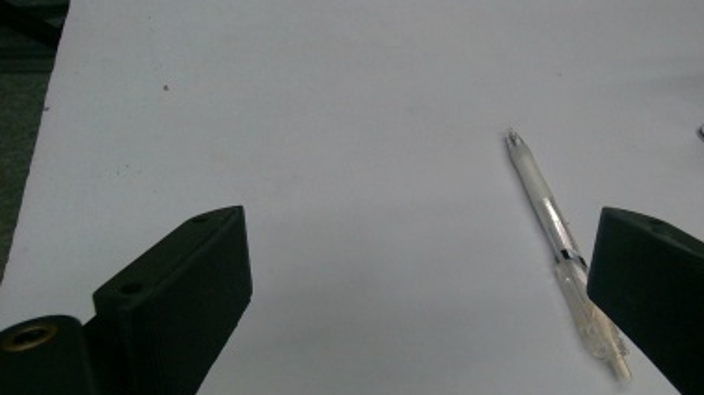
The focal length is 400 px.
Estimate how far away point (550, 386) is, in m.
0.181
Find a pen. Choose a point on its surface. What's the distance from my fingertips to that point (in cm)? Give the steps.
Where the fingertips would meet: at (429, 229), depth ≈ 11.2 cm
Pen: at (554, 243), depth ≈ 21.4 cm
Forward = object depth − fingertip depth = 21.4 − 11.2 = 10.2 cm
Right of the fingertips ≈ 7.5 cm
Down from the fingertips ≈ 0.9 cm
Straight-line distance = √(forward² + right² + down²) = √(10.2² + 7.5² + 0.9²) = 12.7 cm
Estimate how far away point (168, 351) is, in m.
0.066
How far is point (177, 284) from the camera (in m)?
0.068
